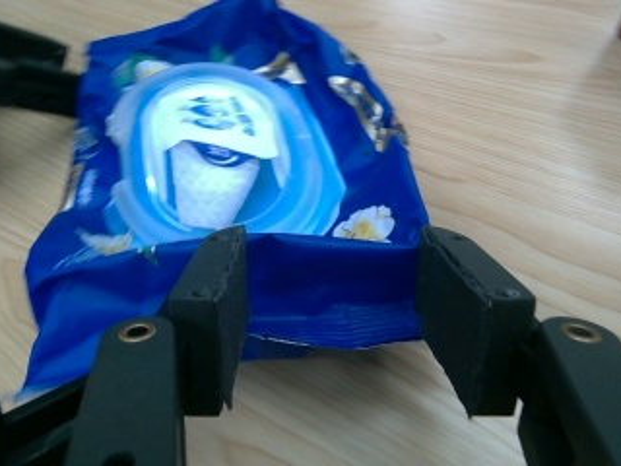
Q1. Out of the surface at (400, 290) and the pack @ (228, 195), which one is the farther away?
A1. The pack @ (228, 195)

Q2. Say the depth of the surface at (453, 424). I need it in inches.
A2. 4.8 inches

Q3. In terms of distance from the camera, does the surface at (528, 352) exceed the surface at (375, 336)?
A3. No

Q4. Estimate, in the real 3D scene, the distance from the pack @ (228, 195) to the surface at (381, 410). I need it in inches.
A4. 3.7 inches

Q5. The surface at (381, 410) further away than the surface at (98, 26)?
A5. No

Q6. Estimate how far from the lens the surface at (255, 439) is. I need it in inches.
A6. 4.9 inches

